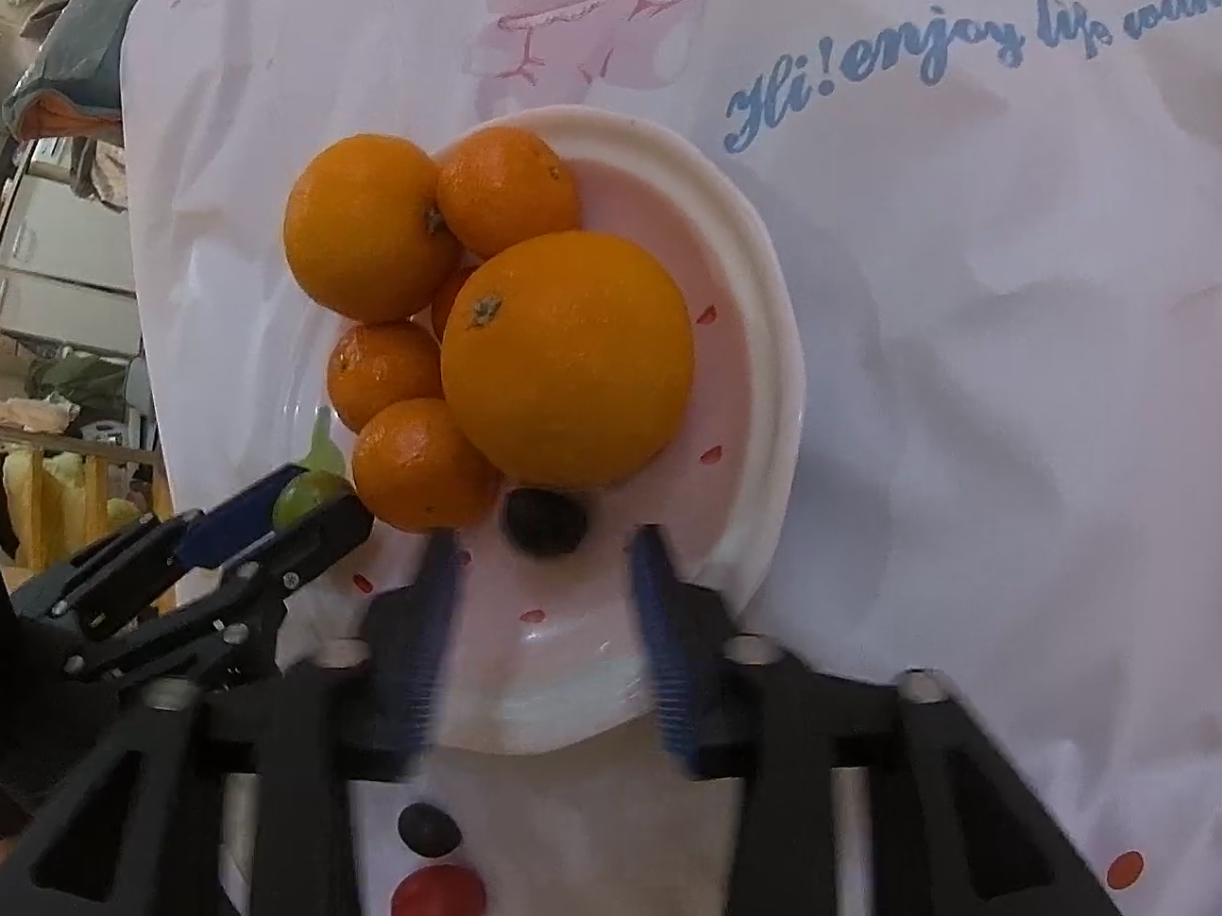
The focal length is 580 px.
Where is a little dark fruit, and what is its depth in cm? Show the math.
Location: (547, 519)
Opposite edges: (500, 515), (590, 533)
Size in the image = √((590 - 500)² + (533 - 515)²) = 92 px
Actual size ≈ 2.6 cm
Distance = focal length × actual size / size in the image = 580 × 2.6 / 92 = 16.4 cm
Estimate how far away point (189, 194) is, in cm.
31.9
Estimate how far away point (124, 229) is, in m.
1.980
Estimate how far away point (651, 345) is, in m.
0.126
